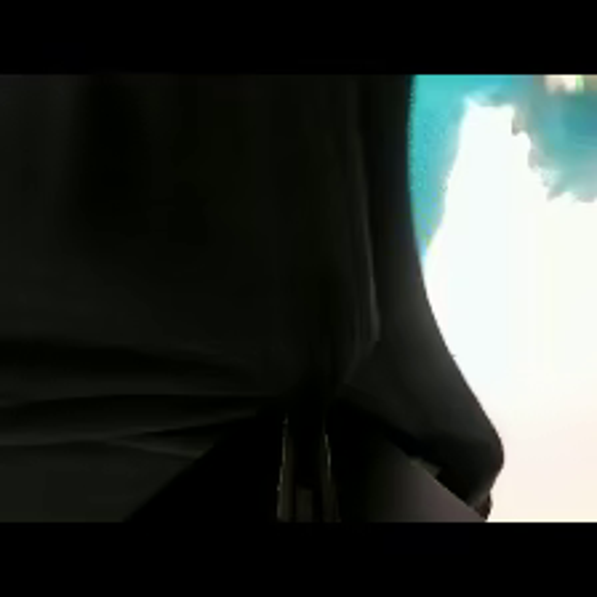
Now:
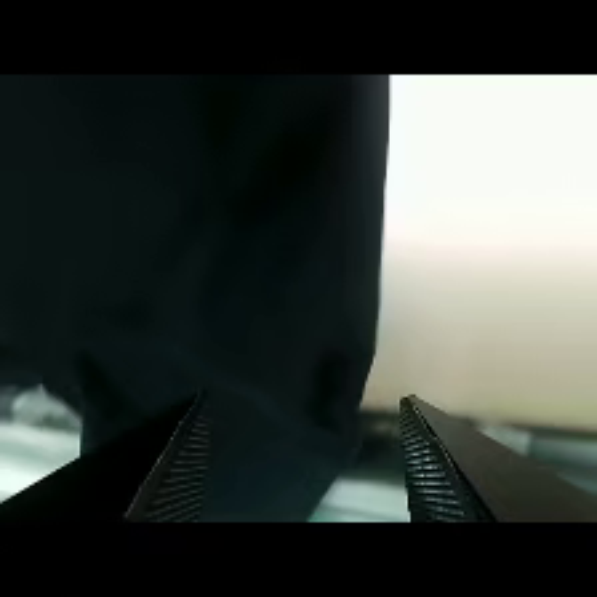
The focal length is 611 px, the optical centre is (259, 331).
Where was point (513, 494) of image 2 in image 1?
on the gripper
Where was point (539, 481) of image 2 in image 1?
on the gripper
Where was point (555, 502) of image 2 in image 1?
on the gripper
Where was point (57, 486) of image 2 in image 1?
on the gripper
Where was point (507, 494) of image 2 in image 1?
on the gripper
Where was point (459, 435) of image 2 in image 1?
on the gripper
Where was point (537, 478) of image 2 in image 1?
on the gripper
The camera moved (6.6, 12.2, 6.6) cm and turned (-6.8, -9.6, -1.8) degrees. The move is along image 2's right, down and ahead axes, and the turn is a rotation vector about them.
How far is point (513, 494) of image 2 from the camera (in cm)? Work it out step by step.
Same point in image 1: it moves with the camera, so can't triangulate
Depth: about 11.8 cm
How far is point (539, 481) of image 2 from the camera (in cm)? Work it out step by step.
Same point in image 1: it moves with the camera, so can't triangulate
Depth: about 11.8 cm
